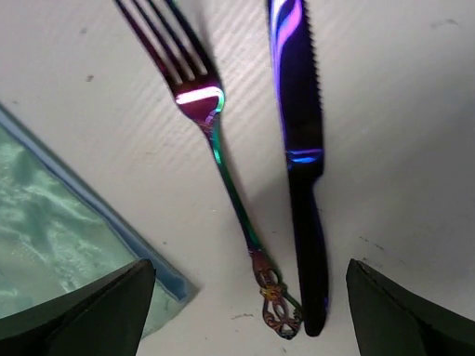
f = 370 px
Gripper aimed at the dark knife @ x=293, y=55, within 1 inch? (Y/N)
N
Measure how far the fork @ x=195, y=85 is from the gripper's fingertips. In inches, please.
4
depth from camera for the dark knife @ x=293, y=55
In inches, please.
6
